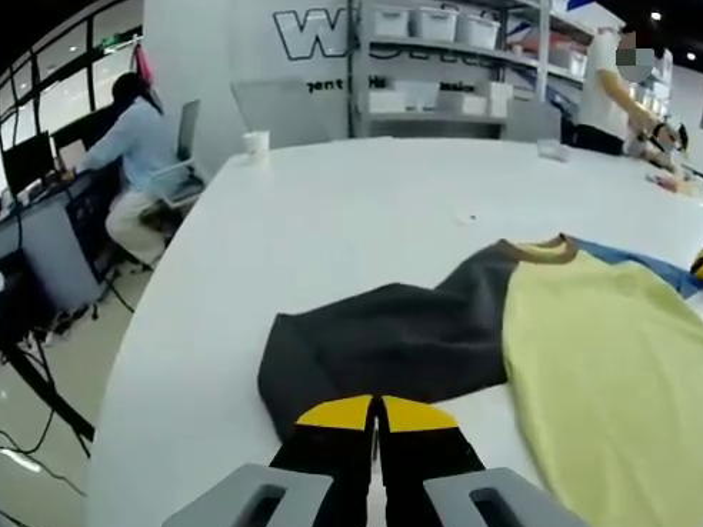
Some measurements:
Give me the range from the camera to the white table located at column 349, row 219. approximately 45.5 centimetres
Need the farther of the white cup located at column 250, row 142 and the shelves located at column 545, row 59 from the camera. the shelves
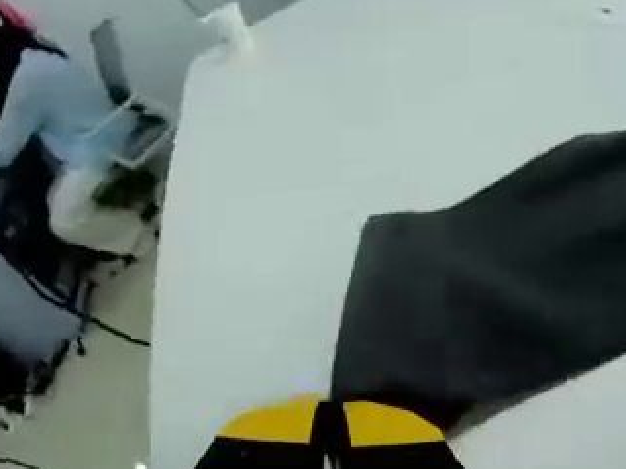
Give me the range from the camera to the desk located at column 6, row 301. approximately 149.1 centimetres
Need the farther of the white counter located at column 477, row 57 and the spot at column 114, row 163 from the camera. the spot at column 114, row 163
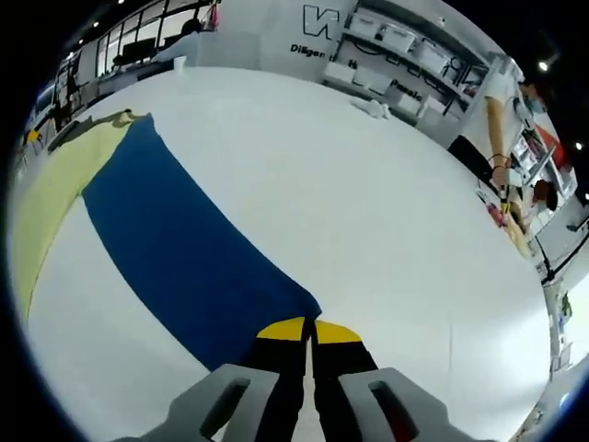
Give me the range from the camera to the white cloth located at column 374, row 109. approximately 53.9 centimetres
Need the farther of the spot at column 468, row 276 and the blue sleeve located at column 179, row 254 from the camera. the spot at column 468, row 276
